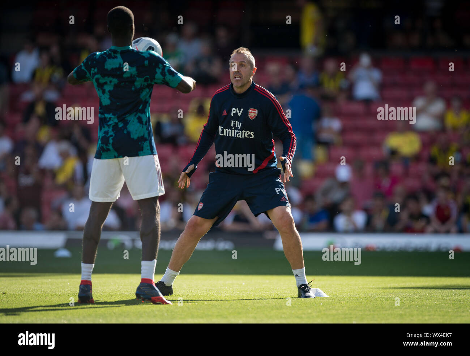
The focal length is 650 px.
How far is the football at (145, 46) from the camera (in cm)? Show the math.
Edge pixels: (132, 43), (162, 50)
Actual size ≈ 30.4 cm
Size in pixels = √((162 - 132)² + (50 - 43)²) = 31 px
Depth = focal length × actual size / size in pixels = 650 × 30.4 / 31 = 637.4 cm
